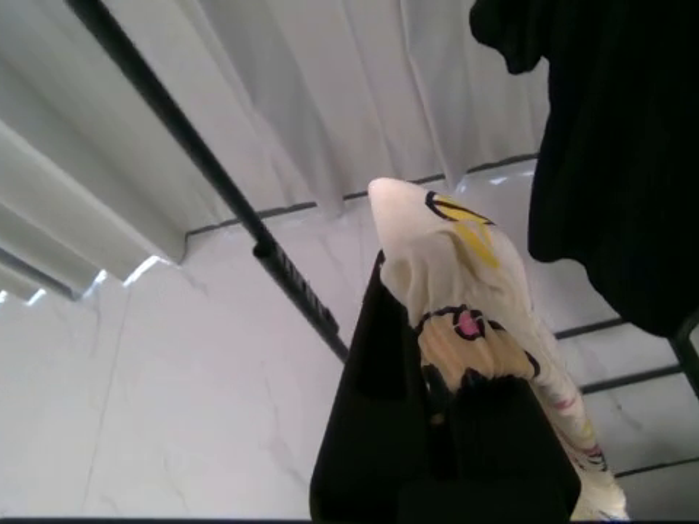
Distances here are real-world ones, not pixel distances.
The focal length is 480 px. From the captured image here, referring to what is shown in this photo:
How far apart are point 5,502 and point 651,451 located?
1.656 metres

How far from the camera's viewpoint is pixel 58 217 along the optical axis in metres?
1.359

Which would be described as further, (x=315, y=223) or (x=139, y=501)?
(x=315, y=223)

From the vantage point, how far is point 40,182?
4.139 ft

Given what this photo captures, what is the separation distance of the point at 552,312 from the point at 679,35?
87.5cm

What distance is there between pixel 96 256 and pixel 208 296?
0.365m

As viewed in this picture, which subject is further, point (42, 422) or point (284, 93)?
point (42, 422)

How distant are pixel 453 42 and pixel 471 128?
0.897 feet

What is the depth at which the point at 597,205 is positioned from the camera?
0.683 metres

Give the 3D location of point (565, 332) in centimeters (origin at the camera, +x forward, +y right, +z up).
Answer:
(114.9, 54.1, -17.7)

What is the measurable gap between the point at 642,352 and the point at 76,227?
5.124ft

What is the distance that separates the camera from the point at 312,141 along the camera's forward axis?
1.354 metres

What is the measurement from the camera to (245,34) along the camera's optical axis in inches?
42.41

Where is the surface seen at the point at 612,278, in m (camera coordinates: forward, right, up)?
(0.735, 0.424, -0.027)

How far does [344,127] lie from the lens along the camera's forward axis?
1.370m

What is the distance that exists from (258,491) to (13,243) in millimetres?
986

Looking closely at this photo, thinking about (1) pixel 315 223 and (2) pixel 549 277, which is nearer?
(2) pixel 549 277

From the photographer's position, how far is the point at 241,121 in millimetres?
1307

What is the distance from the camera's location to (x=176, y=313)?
1.503m

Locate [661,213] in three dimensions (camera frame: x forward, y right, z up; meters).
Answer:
(0.558, 0.385, 0.060)

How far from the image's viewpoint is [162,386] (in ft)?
4.540
